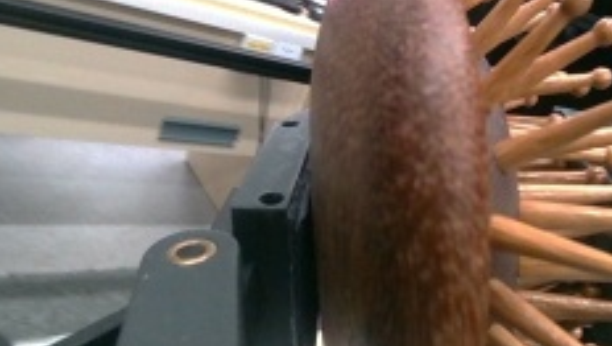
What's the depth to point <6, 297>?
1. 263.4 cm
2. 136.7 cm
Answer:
2.
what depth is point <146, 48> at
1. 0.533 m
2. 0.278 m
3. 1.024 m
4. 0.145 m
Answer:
3.
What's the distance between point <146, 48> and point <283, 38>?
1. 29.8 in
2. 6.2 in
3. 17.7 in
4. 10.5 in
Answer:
3.
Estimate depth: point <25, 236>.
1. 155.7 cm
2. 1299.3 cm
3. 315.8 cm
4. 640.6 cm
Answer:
1.
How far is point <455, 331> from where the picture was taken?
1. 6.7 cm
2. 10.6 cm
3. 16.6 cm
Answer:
1.
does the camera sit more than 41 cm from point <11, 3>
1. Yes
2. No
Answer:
1.
